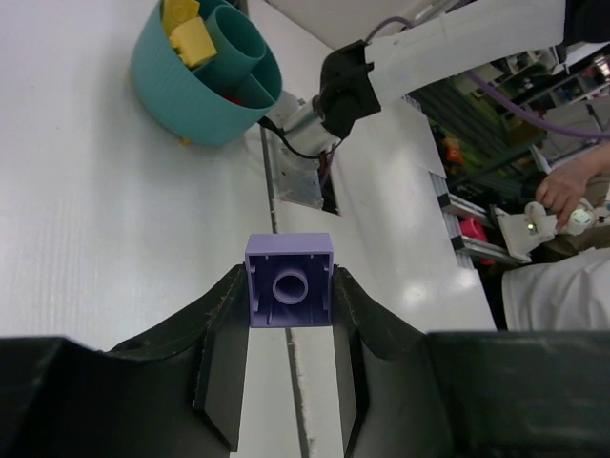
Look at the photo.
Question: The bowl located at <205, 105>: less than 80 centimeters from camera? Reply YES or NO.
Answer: YES

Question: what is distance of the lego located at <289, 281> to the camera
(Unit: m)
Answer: 0.143 meters, roughly.

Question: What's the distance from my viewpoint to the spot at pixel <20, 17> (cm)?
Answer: Roughly 34.4 centimeters.

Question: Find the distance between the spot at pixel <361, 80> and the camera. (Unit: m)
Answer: Approximately 0.423 meters.

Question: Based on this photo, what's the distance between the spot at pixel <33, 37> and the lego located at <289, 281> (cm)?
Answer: roughly 37.7 centimeters

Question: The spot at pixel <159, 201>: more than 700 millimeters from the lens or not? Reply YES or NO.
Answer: NO

